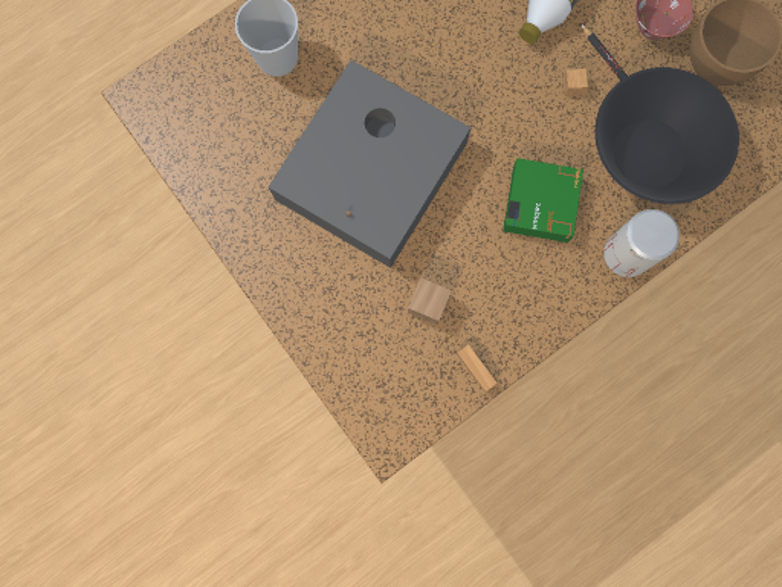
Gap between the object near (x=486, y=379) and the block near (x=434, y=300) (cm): 4.7
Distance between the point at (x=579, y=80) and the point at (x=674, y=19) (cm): 17.9
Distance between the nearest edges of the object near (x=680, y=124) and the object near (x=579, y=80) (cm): 4.9
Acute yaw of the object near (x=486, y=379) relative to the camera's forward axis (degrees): 32
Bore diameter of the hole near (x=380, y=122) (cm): 4.3
